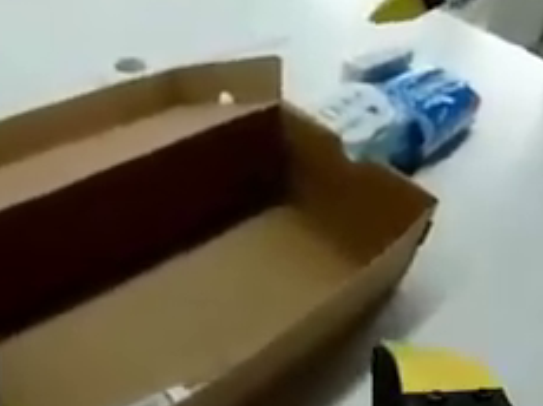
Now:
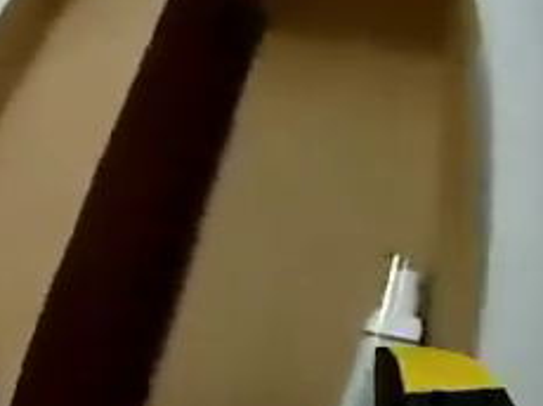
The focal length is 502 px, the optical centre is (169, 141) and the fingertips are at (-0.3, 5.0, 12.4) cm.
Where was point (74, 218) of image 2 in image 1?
[30, 196]
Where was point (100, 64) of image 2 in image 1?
[136, 141]
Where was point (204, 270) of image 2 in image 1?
[111, 300]
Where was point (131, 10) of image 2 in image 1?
[185, 124]
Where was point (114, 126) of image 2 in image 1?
[93, 173]
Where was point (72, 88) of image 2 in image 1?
[113, 148]
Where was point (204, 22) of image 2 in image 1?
[239, 169]
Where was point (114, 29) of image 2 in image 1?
[167, 129]
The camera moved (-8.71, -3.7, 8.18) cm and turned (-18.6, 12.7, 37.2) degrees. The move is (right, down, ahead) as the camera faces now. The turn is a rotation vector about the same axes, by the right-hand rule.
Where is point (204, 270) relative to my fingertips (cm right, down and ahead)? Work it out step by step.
Same point in image 1: (111, 300)
Lens distortion: small
With the camera's turn undone = (111, 300) rotated by (18.6, -12.7, -37.2) degrees = (64, 182)
Parallax in x = 64 - 204 = -140 px
Pixels from centre = 64 - 169 = -105 px
Depth = (focal length * move right - pixels from centre * move ahead) / parallax = (502 * (-8.71) - (-105) * 8.18) / (-140) = (-4372.42 - (-858.9)) / (-140) = -3513.52 / (-140) = 25.1 cm
Right of the camera: about 1.8 cm
Down from the camera: about 6.6 cm
From the fingertips = (right, down, depth) - fingertips = (1.8, 6.6, 25.1) - (-0.3, 5.0, 12.4) = (2.1, 1.6, 12.7) cm
Between the fingers? no
